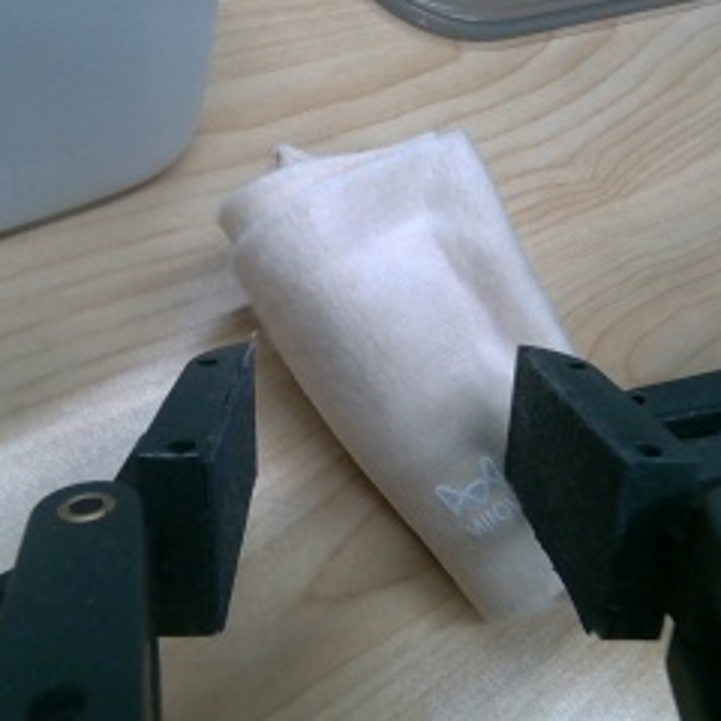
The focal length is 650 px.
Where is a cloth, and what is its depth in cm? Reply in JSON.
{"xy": [398, 298], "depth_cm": 10.0}
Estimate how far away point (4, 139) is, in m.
0.12
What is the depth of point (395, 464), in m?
0.11
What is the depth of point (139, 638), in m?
0.05
